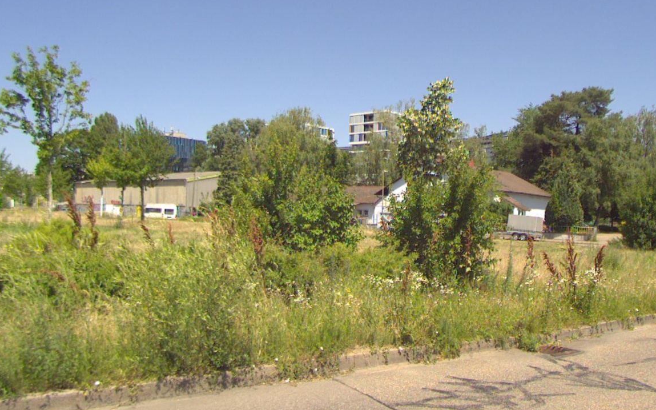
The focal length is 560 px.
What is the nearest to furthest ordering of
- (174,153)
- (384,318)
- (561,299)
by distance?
(384,318), (561,299), (174,153)

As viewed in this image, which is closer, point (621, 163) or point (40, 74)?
point (40, 74)

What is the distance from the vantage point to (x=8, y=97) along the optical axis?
55.2 feet

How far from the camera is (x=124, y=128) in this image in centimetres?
3883

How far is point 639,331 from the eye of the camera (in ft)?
27.3

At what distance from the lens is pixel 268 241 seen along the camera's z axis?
30.8 feet

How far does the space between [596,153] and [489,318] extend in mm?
71333

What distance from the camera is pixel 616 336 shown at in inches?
307

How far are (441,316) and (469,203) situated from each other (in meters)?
3.50

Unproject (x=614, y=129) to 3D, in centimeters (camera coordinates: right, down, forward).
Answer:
(3678, -926, 7124)

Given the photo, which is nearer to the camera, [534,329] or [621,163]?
[534,329]

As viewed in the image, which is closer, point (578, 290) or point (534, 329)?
point (534, 329)

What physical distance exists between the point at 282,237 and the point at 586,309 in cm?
579

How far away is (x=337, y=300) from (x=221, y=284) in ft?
7.13

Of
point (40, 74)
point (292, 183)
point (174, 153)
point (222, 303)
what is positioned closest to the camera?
point (222, 303)

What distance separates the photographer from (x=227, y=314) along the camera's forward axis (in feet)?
16.8

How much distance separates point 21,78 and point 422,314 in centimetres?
1455

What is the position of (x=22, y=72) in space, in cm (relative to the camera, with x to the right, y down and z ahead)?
(-872, -362, 1654)

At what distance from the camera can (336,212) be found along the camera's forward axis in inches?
409

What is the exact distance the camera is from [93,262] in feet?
24.2

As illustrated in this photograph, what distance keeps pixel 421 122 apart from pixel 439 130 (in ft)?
2.22

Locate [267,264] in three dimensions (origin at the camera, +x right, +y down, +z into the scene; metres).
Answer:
(-0.88, 0.84, 8.25)

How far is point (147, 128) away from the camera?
3971 cm
